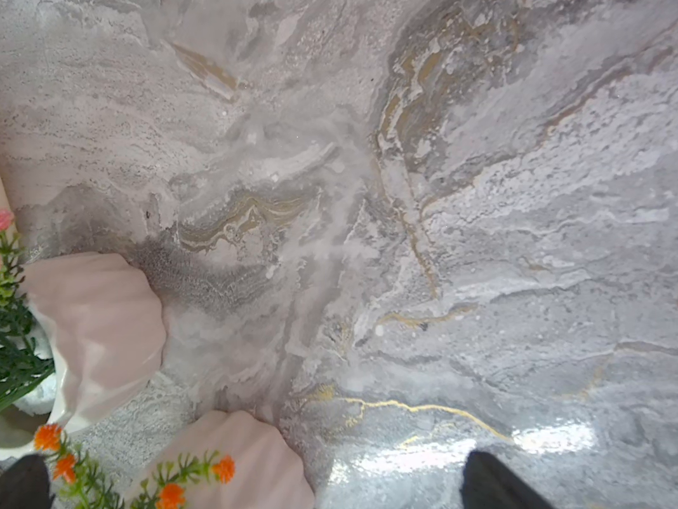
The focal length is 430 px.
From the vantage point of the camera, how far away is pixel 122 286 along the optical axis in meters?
0.219

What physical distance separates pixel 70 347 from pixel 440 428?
18.1 cm

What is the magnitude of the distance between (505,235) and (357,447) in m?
0.124

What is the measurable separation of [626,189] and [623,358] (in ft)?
0.217

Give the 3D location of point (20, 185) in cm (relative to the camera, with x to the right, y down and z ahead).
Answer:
(-21.9, -4.4, 25.5)

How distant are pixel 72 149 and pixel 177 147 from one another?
0.079m

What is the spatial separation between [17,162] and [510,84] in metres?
0.297

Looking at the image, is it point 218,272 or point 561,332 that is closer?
point 561,332

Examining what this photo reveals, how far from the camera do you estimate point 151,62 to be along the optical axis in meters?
0.231

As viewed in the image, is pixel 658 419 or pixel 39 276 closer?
pixel 39 276

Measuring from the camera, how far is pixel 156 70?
0.759 ft

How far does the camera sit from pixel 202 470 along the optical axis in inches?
5.78

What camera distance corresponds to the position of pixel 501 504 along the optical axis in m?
0.098

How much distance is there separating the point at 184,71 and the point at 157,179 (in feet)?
0.198

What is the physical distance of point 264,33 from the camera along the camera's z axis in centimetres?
21.9

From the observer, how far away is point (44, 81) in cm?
24.4

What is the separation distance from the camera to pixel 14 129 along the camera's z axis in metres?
0.252

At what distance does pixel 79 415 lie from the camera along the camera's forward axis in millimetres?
188

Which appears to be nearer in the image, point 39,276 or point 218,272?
point 39,276

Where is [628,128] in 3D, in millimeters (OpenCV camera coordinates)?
(115, -49, 202)

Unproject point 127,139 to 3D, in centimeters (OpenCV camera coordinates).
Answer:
(-12.9, -6.6, 23.9)
